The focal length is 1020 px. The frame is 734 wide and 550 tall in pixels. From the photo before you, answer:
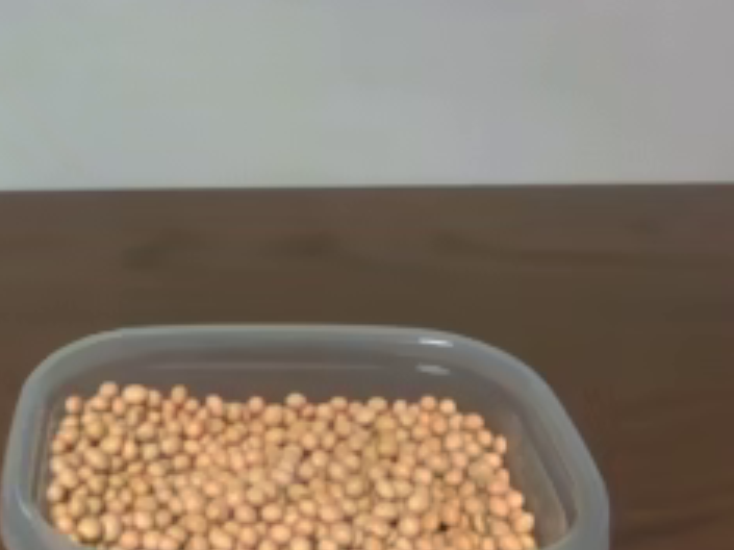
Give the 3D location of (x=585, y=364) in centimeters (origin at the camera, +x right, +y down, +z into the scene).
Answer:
(8.9, 3.9, 46.7)

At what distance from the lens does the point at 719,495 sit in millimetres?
394

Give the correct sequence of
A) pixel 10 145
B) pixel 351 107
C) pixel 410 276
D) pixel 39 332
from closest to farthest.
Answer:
1. pixel 39 332
2. pixel 410 276
3. pixel 10 145
4. pixel 351 107

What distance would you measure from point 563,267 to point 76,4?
29.7 centimetres

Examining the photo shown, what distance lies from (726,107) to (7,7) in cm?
42.9

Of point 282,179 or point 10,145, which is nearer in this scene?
point 10,145

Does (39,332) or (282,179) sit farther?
(282,179)

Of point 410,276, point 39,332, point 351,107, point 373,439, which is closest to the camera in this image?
point 373,439

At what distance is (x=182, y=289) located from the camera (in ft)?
1.648

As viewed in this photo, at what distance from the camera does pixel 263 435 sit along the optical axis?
31.1 centimetres

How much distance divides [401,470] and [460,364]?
0.045 metres

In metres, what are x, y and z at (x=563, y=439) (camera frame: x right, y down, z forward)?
(0.052, 0.046, 0.298)

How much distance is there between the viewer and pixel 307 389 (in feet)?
1.092

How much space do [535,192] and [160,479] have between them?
41.9 centimetres

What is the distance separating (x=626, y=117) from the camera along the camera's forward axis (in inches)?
26.28

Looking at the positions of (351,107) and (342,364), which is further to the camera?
(351,107)

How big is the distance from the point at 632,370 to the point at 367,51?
24.9cm

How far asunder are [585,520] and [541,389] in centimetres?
5.9

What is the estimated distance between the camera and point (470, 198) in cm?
64.3

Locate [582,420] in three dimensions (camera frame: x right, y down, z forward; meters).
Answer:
(0.081, 0.058, 0.430)

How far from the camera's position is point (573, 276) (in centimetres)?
54.7

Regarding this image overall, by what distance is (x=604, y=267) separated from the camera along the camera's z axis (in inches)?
22.09

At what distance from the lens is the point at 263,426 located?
1.035 ft
